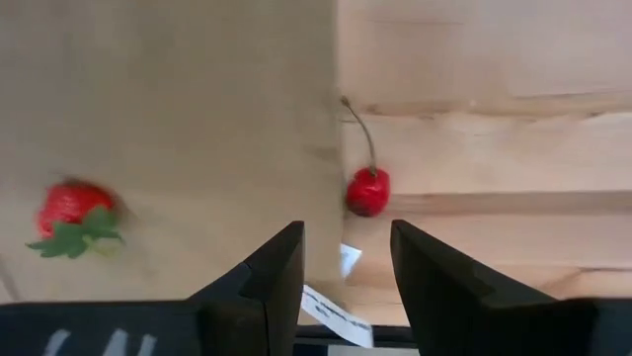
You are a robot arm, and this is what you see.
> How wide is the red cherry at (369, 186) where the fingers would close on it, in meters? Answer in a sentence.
To fit around the red cherry at (369, 186), the fingers should spread 0.018 m.
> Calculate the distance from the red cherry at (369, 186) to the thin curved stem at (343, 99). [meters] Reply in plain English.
Straight-line distance, the red cherry at (369, 186) to the thin curved stem at (343, 99): 0.038 m.
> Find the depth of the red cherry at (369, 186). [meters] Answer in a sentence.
The red cherry at (369, 186) has a depth from the camera of 0.137 m.
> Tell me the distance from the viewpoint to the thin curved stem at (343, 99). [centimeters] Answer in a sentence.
The camera is separated from the thin curved stem at (343, 99) by 13.5 cm.
